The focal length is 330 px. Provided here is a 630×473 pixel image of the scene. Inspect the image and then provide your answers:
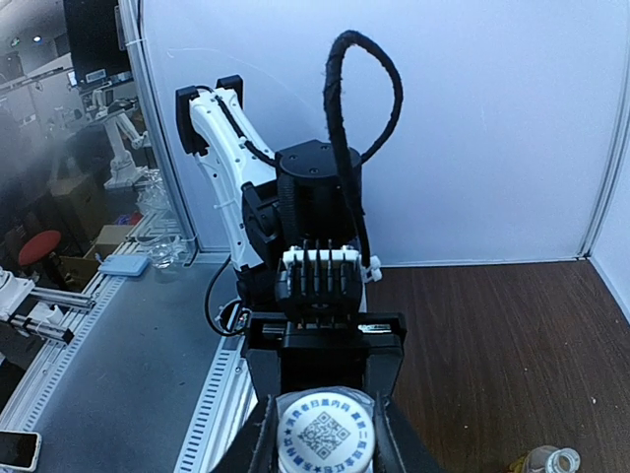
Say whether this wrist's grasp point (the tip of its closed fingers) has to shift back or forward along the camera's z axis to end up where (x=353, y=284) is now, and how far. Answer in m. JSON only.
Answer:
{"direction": "forward", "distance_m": 0.057}

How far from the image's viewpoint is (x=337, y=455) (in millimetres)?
77

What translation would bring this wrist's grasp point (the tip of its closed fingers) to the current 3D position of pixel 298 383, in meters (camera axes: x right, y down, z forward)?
(-0.015, 0.038, 0.101)

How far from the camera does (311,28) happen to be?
0.50m

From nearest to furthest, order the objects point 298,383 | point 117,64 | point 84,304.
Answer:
point 298,383 → point 117,64 → point 84,304

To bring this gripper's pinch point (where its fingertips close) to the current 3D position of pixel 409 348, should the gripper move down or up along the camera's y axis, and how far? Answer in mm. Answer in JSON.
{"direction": "down", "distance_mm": 137}

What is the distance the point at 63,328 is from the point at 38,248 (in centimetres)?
149.1

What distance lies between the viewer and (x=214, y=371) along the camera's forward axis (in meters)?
0.52

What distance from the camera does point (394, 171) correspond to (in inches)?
25.05

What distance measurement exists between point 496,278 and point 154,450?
0.71 m

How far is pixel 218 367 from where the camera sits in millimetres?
529

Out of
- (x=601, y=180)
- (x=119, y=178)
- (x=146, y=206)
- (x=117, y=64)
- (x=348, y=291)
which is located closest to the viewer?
(x=348, y=291)

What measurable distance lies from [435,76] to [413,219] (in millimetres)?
298

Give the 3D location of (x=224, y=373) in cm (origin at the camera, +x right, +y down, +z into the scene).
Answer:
(-16.1, 23.6, 51.8)

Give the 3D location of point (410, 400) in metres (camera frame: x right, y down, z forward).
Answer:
(0.137, 0.250, 0.450)

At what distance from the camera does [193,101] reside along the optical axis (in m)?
0.38

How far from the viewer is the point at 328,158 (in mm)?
229

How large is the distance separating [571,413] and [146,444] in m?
0.67

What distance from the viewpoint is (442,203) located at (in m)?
0.66

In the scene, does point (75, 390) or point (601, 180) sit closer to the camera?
point (75, 390)

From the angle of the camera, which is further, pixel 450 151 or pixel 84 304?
pixel 84 304

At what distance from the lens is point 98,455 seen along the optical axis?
1.233ft

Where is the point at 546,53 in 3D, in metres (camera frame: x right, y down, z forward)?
(0.424, -0.338, 0.460)

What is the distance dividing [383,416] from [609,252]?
836mm

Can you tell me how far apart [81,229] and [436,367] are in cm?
278.8

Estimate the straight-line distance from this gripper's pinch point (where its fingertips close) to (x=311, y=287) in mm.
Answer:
66
